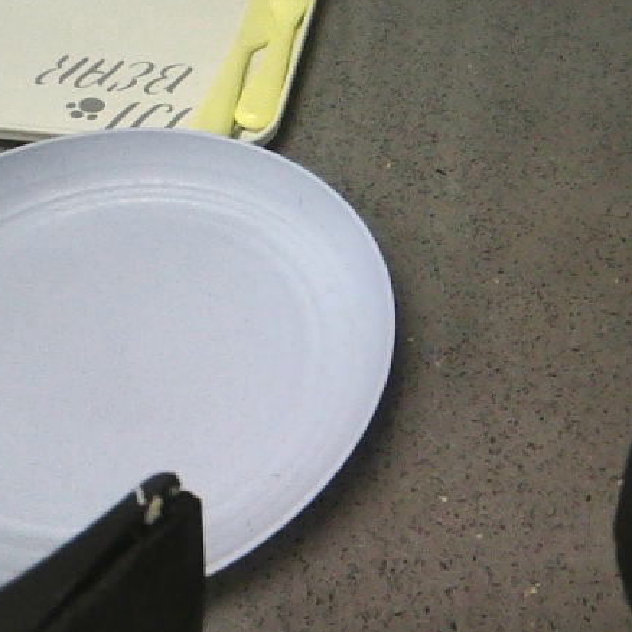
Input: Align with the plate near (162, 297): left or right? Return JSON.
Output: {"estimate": "left"}
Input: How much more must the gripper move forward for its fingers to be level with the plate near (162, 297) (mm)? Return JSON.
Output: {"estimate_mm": 200}
